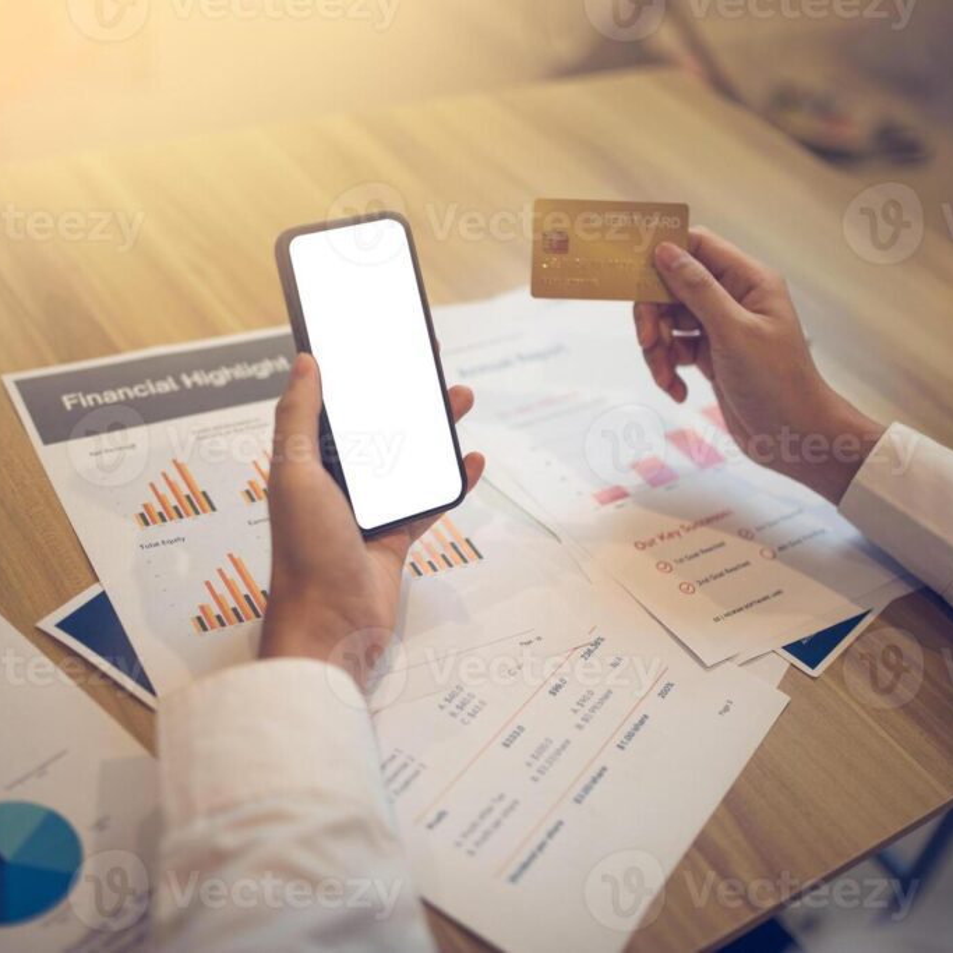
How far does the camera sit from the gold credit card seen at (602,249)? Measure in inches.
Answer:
27.1 in
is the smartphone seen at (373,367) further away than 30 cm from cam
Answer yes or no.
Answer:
Yes
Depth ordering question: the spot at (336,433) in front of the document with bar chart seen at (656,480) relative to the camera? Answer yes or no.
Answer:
Yes
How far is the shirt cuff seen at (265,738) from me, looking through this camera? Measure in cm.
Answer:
50.3 cm
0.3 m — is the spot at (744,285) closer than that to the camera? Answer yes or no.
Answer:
No
